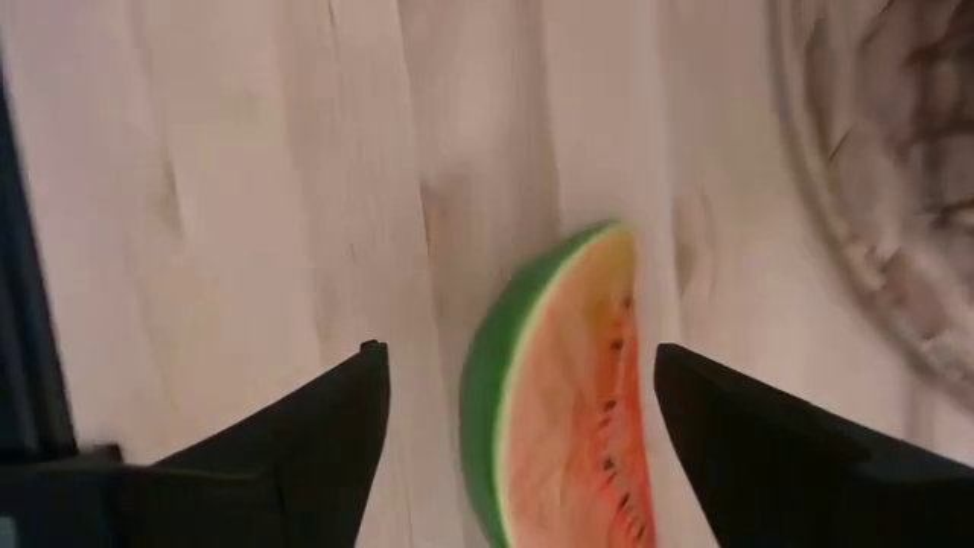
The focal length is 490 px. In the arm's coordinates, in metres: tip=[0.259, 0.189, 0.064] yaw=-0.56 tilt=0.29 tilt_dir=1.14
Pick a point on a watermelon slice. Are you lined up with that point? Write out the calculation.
Watermelon slice: pixel (571, 404)
Where the gripper would land: (523, 330)
Error right in the image ≈ 0.016 m
Error up in the image ≈ -0.023 m
Image right, in the arm's axes = (cos(yaw), sin(yaw)) = (cos(-0.56), sin(-0.56)) = (0.847, -0.531)
Image up, in the arm's axes = (-sin(yaw), cos(yaw)) = (0.531, 0.847)
Move = error right × image right + error up × image up = 0.016 × (0.847, -0.531) + (-0.023) × (0.531, 0.847) = (0.001, -0.028) m
New position = tip + move = (0.259, 0.189) + (0.001, -0.028) = (0.260, 0.161) m
Distance to move = √(0.001² + (-0.028)²) = 0.028 m
Lined up (within 0.02 m)? 0.028 ≥ 0.02, so no
